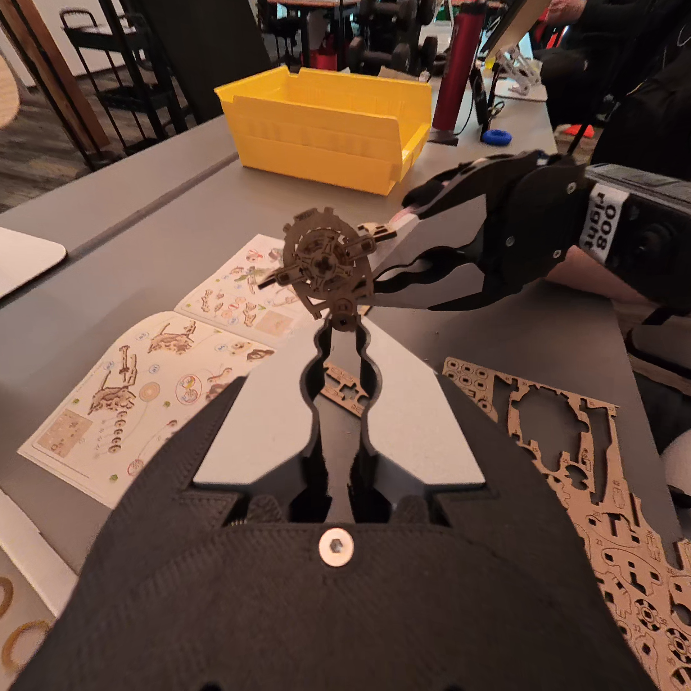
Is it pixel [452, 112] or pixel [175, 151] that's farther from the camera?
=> pixel [452, 112]
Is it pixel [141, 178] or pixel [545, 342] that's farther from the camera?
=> pixel [141, 178]
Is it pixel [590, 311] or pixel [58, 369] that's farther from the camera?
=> pixel [590, 311]
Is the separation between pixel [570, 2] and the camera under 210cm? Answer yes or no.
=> yes
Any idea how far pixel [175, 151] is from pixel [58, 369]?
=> 49.1cm
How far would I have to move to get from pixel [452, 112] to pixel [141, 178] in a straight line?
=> 72.4cm
